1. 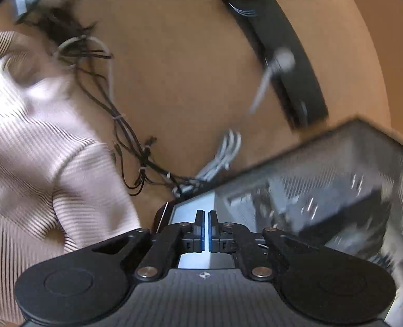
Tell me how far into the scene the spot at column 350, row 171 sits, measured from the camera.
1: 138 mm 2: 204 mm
2

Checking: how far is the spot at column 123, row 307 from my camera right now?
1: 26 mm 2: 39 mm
2

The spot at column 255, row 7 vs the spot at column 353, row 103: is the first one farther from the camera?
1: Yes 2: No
2

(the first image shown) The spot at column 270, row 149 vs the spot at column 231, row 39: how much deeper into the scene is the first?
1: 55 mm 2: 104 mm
2

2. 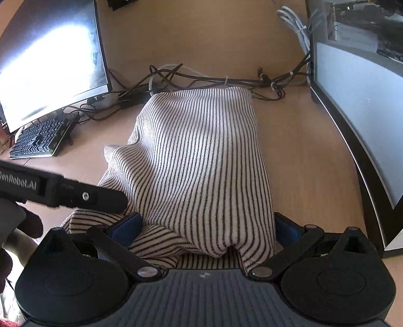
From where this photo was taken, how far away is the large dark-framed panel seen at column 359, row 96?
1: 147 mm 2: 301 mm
1

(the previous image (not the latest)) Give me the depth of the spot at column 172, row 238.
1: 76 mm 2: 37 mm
1

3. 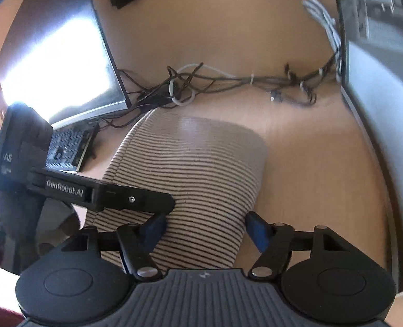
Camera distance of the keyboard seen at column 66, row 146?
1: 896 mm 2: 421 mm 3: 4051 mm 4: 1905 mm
2

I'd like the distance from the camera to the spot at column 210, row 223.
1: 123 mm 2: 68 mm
1

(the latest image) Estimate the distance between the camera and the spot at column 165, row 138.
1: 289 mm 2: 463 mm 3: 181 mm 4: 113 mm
3

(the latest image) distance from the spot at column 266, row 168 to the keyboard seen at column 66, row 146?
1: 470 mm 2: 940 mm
1

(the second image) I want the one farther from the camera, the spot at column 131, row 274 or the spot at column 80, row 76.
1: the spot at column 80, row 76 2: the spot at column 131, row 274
1

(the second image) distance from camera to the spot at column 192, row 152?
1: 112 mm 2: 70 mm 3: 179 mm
3

